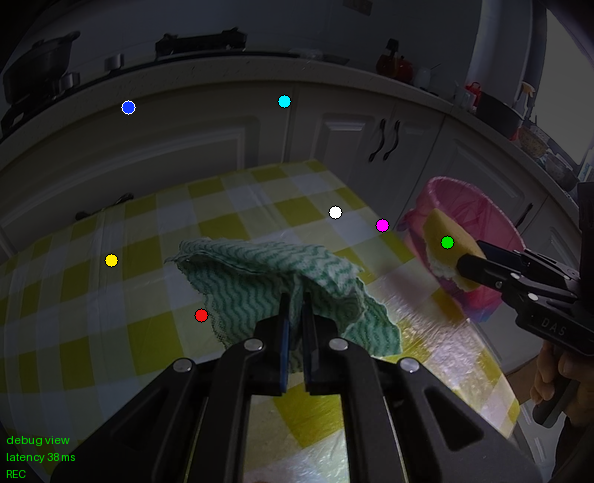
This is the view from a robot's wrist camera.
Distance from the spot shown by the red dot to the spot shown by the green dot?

22.6 centimeters

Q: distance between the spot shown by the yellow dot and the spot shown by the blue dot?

21.2 centimeters

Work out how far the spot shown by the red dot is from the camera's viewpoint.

20.5 centimeters

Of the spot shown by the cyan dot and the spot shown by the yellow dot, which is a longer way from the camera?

the spot shown by the cyan dot

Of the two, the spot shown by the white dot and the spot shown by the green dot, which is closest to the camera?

the spot shown by the green dot

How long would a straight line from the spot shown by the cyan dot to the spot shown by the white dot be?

21.5 centimeters

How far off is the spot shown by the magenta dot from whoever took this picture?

33.4 centimeters

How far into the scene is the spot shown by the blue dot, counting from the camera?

21.1 centimeters

